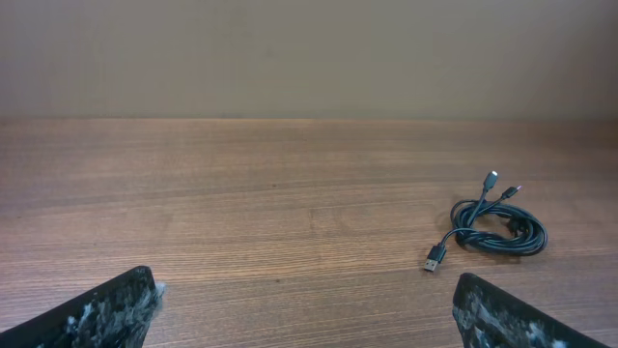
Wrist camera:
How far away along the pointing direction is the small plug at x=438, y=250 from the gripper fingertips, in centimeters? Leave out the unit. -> 19.1
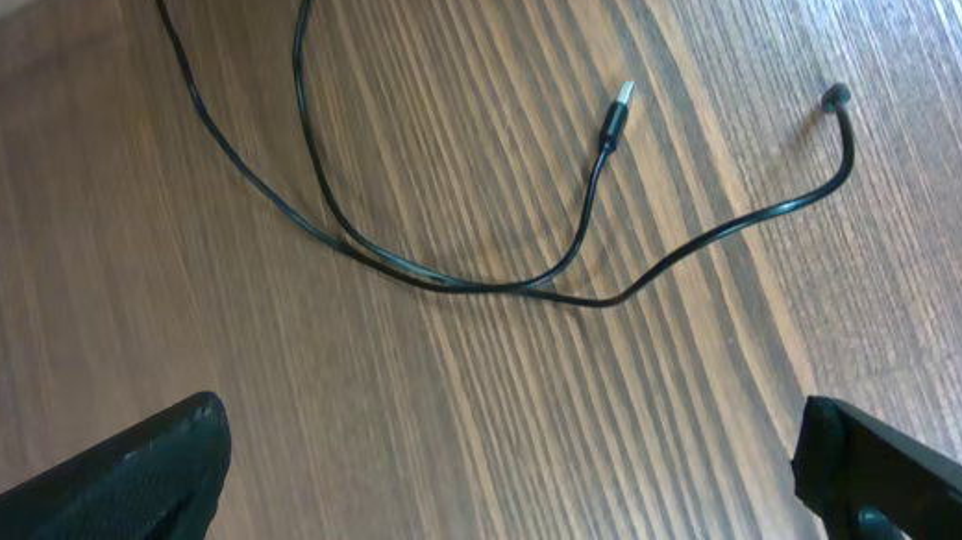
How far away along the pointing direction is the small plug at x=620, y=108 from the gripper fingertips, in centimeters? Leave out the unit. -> 18.2
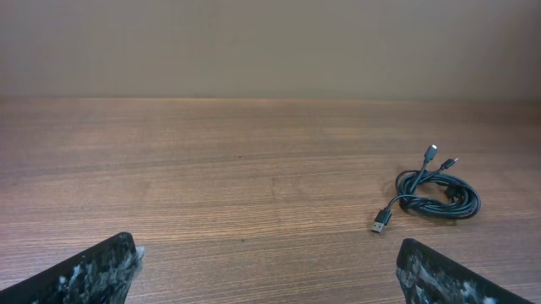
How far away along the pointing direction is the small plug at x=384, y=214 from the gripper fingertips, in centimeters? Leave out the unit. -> 19.0
